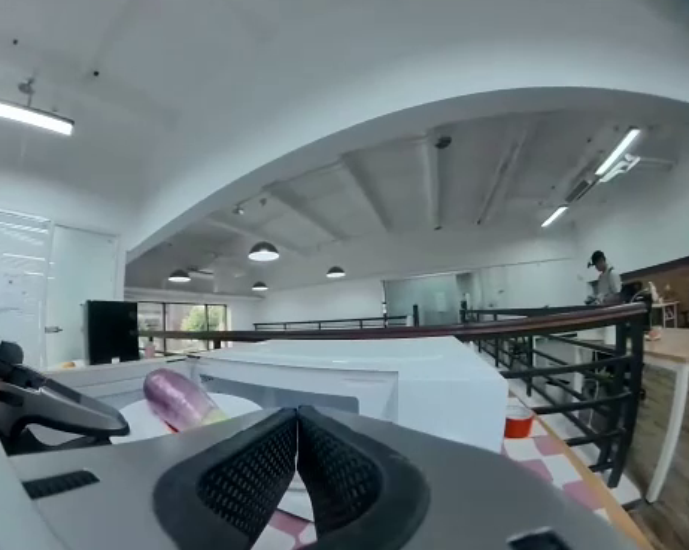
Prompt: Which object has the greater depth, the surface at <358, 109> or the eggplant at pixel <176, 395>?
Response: the surface at <358, 109>

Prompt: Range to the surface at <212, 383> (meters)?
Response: 0.344 meters

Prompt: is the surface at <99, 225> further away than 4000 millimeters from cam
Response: no

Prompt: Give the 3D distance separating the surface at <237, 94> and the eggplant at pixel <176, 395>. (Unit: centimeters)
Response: 268.3 centimeters

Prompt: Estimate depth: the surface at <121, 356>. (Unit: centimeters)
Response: 108.7 centimeters

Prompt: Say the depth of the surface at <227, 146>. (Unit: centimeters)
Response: 173.4 centimeters

